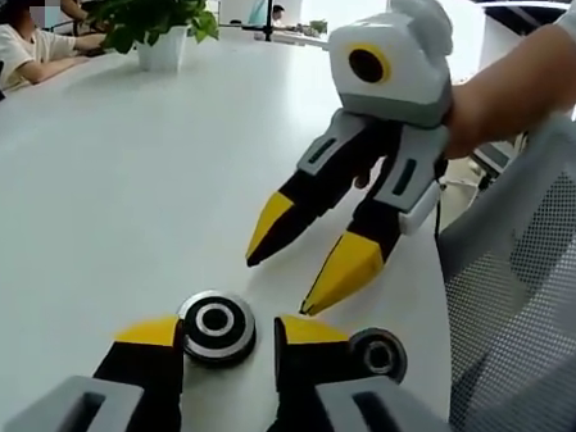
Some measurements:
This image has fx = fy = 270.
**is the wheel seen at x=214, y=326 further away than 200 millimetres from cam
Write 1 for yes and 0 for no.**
0

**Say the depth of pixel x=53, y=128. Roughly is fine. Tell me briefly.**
About 291 millimetres.

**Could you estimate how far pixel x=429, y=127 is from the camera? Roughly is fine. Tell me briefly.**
Somewhere near 147 millimetres.

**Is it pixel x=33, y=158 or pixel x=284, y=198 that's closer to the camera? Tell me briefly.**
Pixel x=284, y=198 is in front.

